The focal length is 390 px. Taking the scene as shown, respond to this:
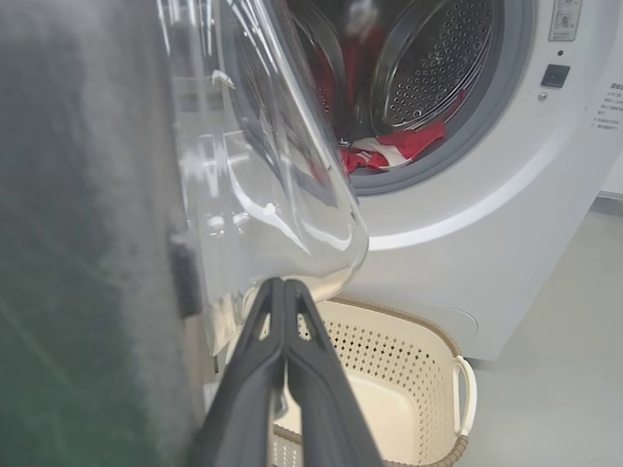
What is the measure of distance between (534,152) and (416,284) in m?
0.216

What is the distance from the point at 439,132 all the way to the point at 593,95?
145mm

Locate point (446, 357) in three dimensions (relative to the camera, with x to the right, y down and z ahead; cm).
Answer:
(17.6, 16.2, 50.9)

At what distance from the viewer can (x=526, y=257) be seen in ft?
1.653

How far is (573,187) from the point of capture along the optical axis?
445 mm

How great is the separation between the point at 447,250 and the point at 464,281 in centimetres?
6.1

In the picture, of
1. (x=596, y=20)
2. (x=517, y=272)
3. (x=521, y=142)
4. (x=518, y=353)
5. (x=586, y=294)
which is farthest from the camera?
(x=586, y=294)

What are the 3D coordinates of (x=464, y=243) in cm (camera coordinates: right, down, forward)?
(19.1, 1.4, 49.9)

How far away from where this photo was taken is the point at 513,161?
17.64 inches

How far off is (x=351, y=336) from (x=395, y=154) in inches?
10.68

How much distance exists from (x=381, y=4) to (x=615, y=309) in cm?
75.2

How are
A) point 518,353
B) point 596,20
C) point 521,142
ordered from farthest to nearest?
point 518,353 > point 521,142 > point 596,20

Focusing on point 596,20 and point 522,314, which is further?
point 522,314

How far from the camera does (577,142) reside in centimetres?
41.5

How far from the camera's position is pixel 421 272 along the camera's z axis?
53.1 cm

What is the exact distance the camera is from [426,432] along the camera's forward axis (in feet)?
1.675

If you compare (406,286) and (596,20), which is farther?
(406,286)

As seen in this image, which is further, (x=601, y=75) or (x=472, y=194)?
(x=472, y=194)

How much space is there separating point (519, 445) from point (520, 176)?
0.384m

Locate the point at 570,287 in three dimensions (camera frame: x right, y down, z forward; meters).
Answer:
(0.554, 0.118, 0.855)

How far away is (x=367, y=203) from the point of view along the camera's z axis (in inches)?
19.58

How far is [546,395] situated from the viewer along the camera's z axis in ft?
2.053

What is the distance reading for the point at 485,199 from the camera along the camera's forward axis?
473 mm
